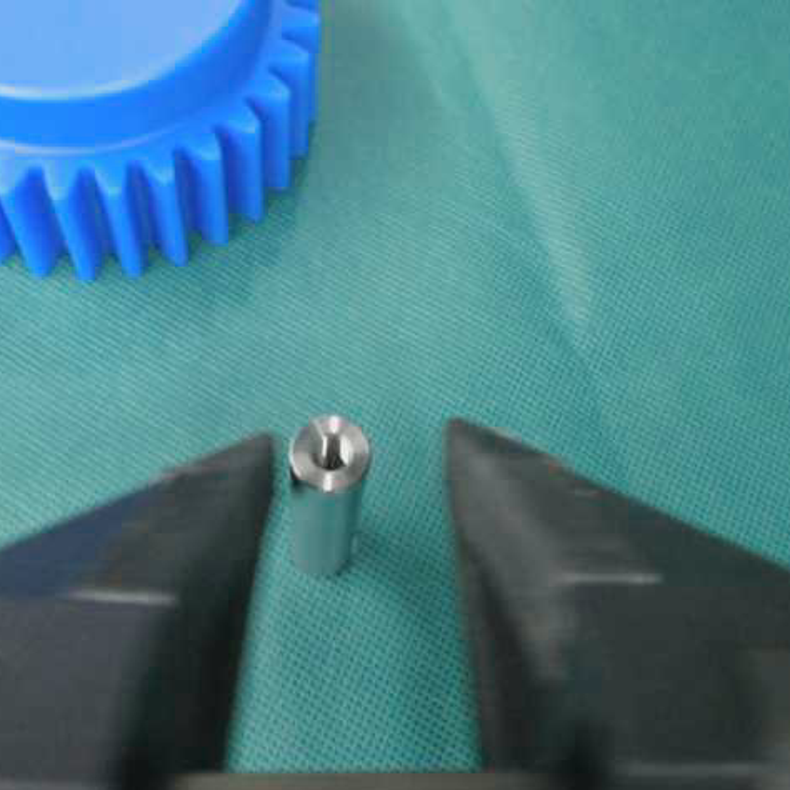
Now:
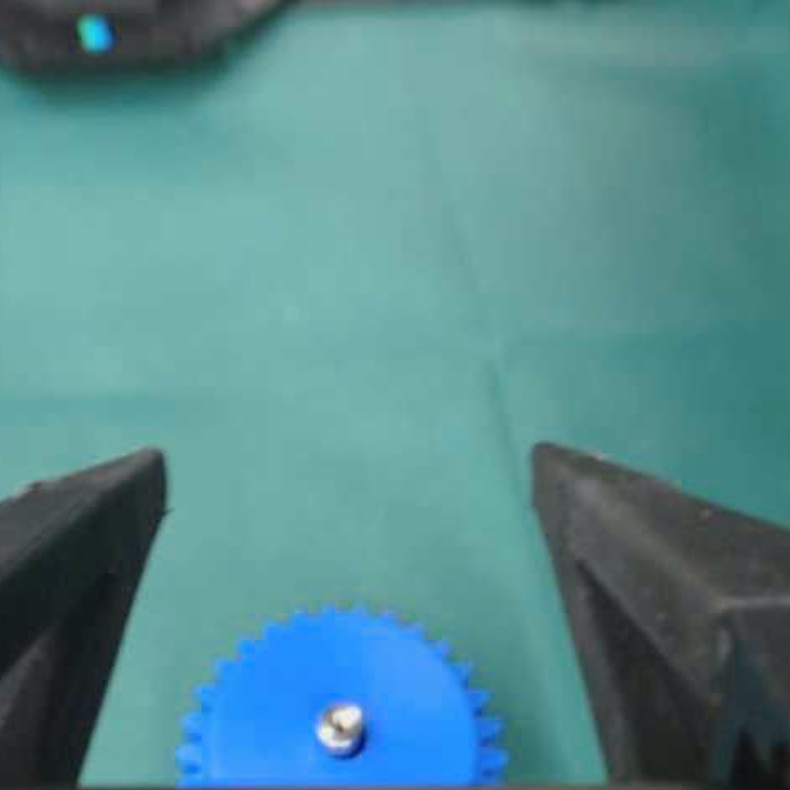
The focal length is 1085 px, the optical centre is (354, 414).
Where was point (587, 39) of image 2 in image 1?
out of view
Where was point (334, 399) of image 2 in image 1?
out of view
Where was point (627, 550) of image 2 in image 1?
on the gripper
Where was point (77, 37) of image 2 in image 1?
out of view
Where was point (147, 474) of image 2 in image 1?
on the gripper
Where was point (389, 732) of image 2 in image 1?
out of view
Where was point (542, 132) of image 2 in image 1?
out of view
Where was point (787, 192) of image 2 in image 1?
out of view
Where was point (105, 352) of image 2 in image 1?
out of view
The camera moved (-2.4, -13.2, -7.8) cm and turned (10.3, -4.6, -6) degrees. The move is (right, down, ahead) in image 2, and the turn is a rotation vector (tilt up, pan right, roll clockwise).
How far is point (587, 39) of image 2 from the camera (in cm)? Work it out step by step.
Match in image 1: out of view, so can't triangulate
Depth by eye ~ 47.9 cm
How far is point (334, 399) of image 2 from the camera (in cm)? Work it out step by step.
Match in image 1: out of view, so can't triangulate
Depth by eye ~ 37.8 cm
